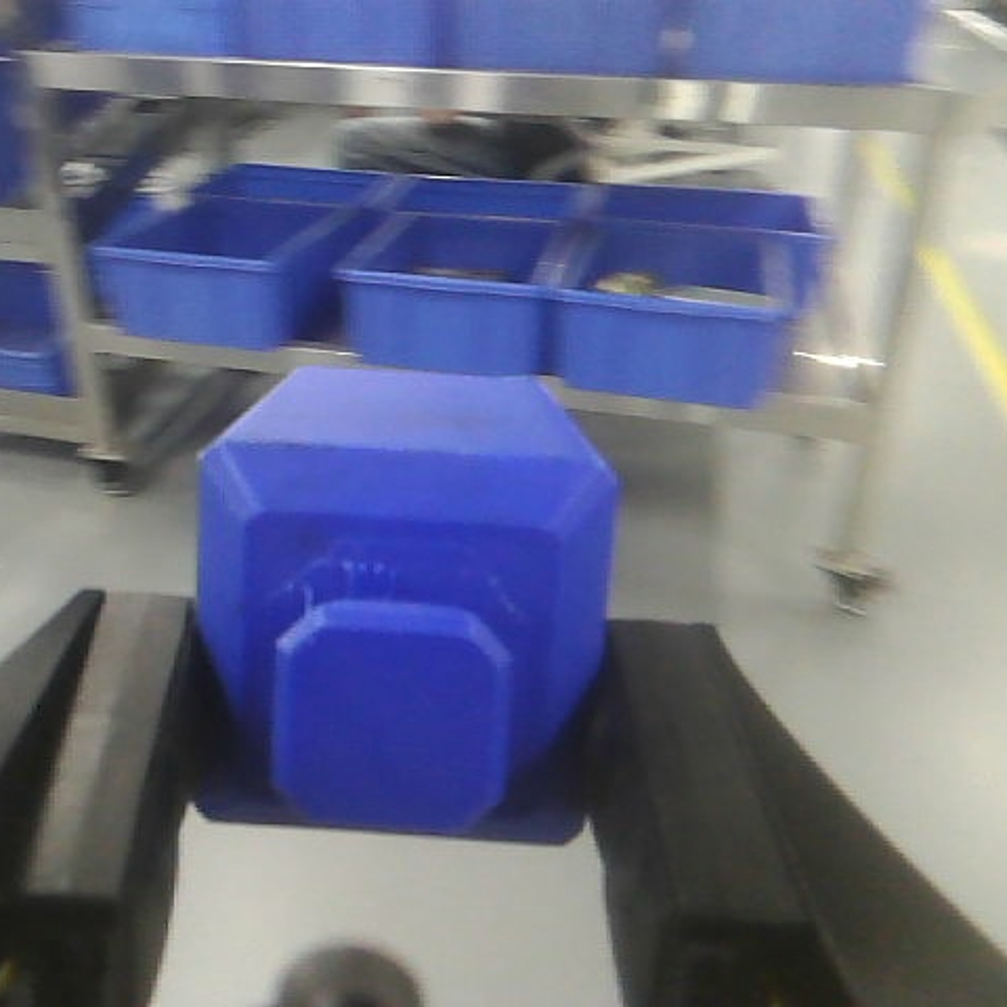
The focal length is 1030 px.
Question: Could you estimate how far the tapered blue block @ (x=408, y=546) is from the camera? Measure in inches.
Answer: 3.9 inches

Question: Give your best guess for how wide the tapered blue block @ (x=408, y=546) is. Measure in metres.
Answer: 0.042 metres

